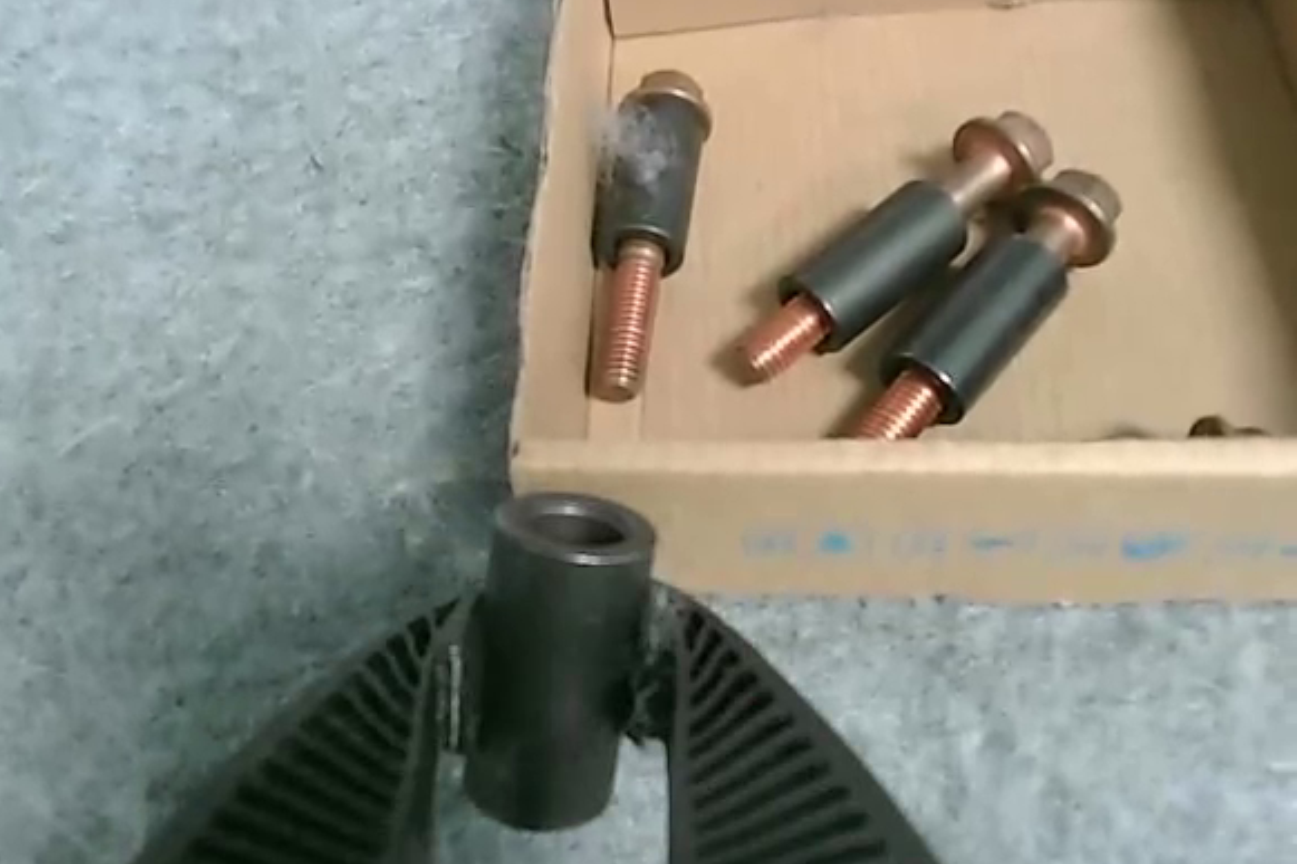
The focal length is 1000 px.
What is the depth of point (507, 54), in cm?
24.7
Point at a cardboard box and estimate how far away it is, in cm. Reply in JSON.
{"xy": [873, 528], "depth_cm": 14.3}
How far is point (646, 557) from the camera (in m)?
0.117
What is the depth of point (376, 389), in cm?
20.3
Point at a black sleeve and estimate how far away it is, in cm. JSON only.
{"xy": [554, 661], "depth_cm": 11.5}
